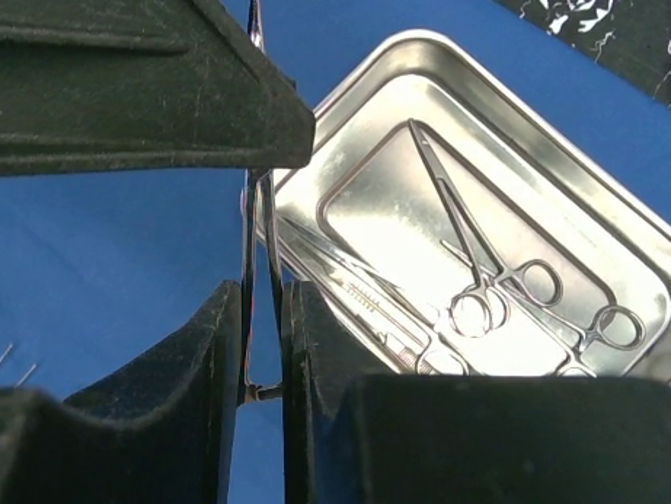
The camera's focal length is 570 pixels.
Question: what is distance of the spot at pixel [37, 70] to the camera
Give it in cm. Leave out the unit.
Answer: 10.1

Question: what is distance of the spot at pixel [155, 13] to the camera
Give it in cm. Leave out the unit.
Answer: 10.5

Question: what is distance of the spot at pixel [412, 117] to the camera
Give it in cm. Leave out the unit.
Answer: 36.7

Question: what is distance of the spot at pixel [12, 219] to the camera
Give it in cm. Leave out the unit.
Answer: 36.6

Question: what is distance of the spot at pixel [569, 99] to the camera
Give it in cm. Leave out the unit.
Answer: 36.4

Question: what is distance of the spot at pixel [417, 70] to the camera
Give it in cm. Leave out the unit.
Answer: 36.6

